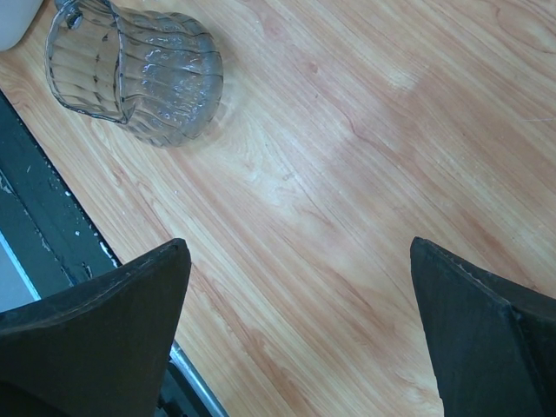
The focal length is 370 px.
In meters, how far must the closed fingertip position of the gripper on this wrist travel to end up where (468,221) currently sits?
0.14

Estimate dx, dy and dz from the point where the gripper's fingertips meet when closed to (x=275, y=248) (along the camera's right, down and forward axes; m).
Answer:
(-0.004, 0.014, 0.148)

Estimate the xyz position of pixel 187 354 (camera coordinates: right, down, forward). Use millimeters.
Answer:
(-25, 40, 104)

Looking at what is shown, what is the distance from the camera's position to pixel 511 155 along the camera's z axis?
218 millimetres

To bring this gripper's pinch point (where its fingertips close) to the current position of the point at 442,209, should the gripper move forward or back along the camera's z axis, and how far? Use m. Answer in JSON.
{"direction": "forward", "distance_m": 0.088}

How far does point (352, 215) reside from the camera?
26.7cm

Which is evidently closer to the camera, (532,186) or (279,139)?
(532,186)

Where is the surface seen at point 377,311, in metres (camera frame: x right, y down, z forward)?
(0.071, 0.073, 0.261)

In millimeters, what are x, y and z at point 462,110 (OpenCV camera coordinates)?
(118, -62, 229)

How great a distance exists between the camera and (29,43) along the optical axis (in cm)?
42.9

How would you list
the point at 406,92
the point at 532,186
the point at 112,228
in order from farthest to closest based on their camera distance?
the point at 112,228 → the point at 406,92 → the point at 532,186

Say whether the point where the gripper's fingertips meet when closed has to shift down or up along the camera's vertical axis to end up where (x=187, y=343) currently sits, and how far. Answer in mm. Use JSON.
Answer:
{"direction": "down", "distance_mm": 20}

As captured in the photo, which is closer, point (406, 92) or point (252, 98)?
point (406, 92)

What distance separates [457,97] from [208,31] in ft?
0.65

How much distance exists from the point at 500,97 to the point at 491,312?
193 mm

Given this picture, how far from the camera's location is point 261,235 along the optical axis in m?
0.30

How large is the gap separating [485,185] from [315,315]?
0.496 feet

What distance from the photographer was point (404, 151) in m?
0.25

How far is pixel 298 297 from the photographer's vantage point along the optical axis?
29.0 centimetres

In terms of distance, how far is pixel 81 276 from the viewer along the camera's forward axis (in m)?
0.40

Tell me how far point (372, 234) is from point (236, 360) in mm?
162

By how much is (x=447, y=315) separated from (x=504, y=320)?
0.033 ft

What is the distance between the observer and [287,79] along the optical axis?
0.935ft

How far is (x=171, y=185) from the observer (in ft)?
1.13

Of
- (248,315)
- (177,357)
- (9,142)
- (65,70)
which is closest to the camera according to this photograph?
(177,357)

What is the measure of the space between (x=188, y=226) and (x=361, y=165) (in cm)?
16.4
